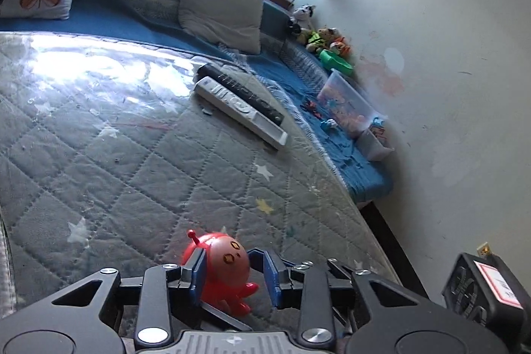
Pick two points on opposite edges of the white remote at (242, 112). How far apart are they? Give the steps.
True size ~ 15.7 cm
Opposite edges: (198, 81), (285, 142)
Size in pixels = sqrt((285 - 198)**2 + (142 - 81)**2) = 106 px
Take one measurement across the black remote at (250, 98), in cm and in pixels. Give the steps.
True size ~ 16.1 cm
Opposite edges: (198, 68), (283, 117)
Size in pixels = sqrt((283 - 198)**2 + (117 - 68)**2) = 98 px
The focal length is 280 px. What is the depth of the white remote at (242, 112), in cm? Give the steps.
Depth = focal length * true size / size in pixels = 280 * 15.7 / 106 = 41.5 cm
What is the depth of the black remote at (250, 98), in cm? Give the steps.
Depth = focal length * true size / size in pixels = 280 * 16.1 / 98 = 46.0 cm
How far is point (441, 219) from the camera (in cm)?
141.2
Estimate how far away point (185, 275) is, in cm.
11.1
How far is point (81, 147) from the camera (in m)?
0.226
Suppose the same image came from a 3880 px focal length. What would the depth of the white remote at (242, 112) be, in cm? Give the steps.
Depth = focal length * true size / size in pixels = 3880 * 15.7 / 106 = 574.7 cm
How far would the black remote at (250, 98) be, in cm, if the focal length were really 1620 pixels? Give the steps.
Depth = focal length * true size / size in pixels = 1620 * 16.1 / 98 = 266.1 cm
